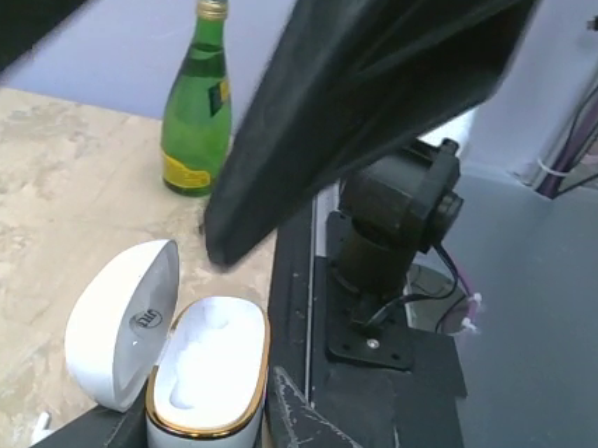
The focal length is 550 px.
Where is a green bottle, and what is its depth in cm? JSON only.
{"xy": [198, 108], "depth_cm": 50.6}
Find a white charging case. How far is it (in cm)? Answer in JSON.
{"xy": [203, 371], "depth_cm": 11.4}
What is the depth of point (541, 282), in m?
0.551
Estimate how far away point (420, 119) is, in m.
0.116
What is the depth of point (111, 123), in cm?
65.2
